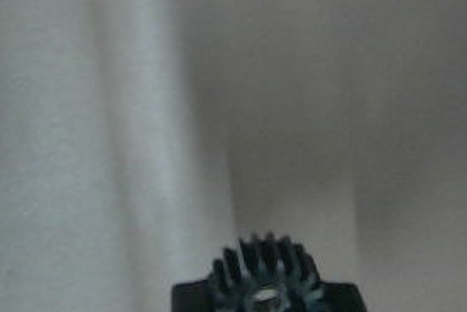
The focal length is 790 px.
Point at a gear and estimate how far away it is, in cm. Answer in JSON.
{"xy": [264, 282], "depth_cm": 14.6}
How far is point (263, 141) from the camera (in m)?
0.18
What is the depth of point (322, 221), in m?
0.18
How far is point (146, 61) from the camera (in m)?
0.18
